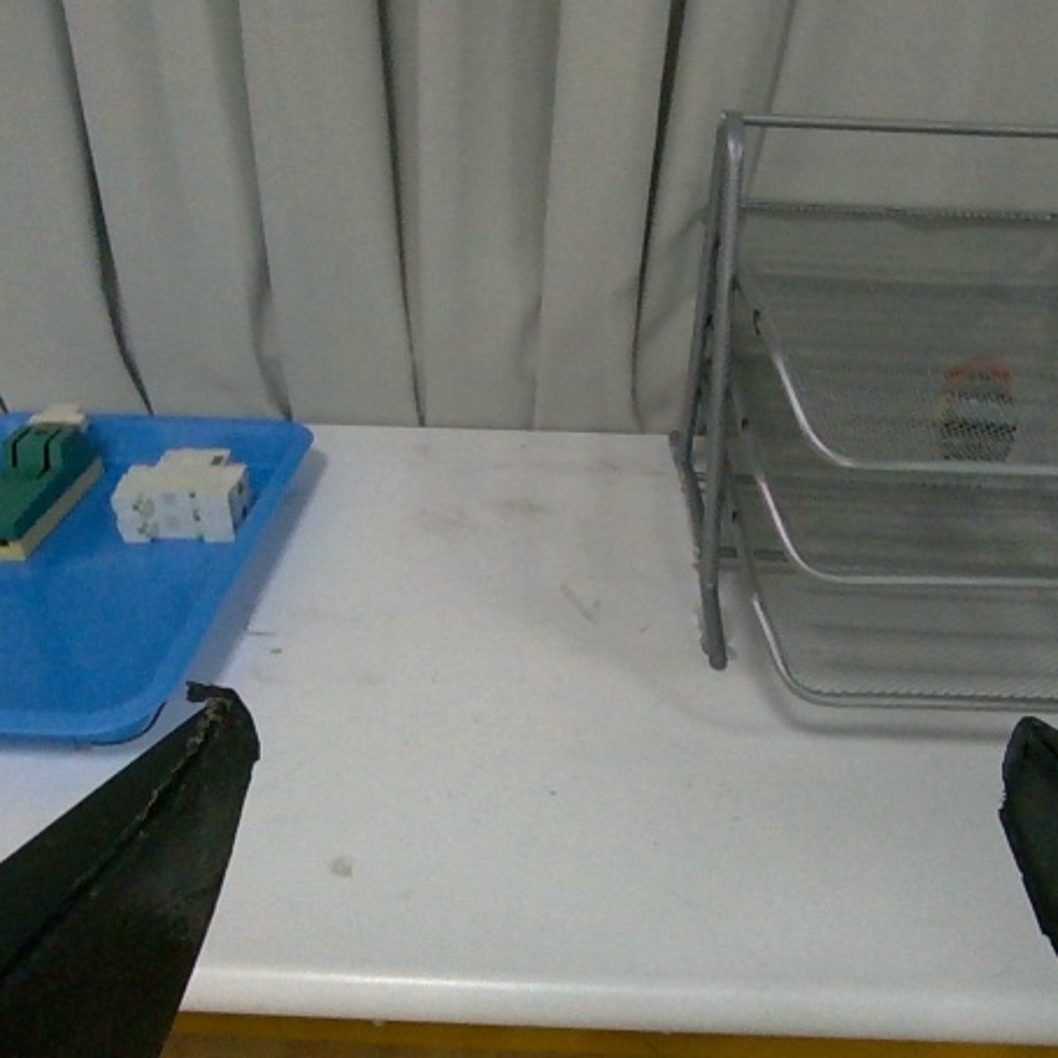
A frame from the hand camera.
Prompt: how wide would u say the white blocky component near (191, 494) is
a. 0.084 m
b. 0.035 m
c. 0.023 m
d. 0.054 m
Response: a. 0.084 m

